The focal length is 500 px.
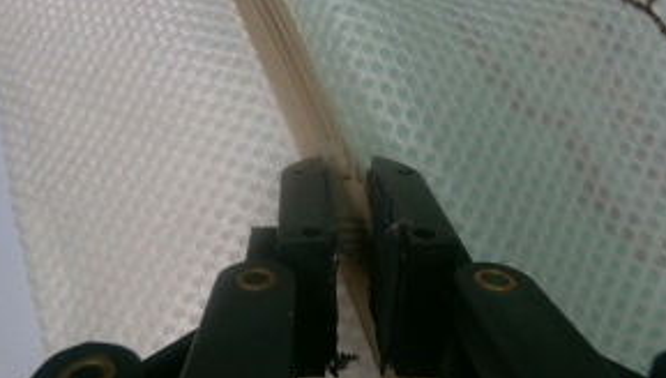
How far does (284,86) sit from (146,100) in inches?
1.75

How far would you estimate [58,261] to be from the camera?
0.134 m

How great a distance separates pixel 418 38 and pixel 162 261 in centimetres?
9.1

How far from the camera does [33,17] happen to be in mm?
153

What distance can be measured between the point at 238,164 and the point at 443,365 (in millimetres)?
62

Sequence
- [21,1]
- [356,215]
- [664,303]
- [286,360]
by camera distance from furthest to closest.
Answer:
[21,1] > [664,303] > [356,215] > [286,360]

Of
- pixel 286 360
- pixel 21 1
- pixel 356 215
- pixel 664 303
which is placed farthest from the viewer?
pixel 21 1

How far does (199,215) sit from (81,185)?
0.047 meters

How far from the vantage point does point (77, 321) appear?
123 millimetres

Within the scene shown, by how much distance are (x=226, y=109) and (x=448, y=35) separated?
0.066m

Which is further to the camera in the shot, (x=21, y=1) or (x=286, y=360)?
(x=21, y=1)

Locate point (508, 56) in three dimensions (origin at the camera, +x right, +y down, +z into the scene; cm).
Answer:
(4.8, -3.7, 14.2)

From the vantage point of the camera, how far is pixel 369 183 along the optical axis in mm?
97

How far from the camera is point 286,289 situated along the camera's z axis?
0.069 m

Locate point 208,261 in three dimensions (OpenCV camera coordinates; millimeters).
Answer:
(-27, 16, 108)

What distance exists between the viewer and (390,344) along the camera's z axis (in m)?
0.080

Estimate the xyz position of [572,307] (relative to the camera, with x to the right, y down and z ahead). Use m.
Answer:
(0.049, 0.024, 0.107)

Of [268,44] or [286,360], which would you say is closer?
[286,360]

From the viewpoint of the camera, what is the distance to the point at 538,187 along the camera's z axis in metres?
0.131

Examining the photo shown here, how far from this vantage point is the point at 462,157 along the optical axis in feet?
0.430

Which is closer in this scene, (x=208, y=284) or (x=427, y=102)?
(x=208, y=284)

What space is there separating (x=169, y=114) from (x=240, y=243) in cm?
5.1

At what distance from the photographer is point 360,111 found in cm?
11.7
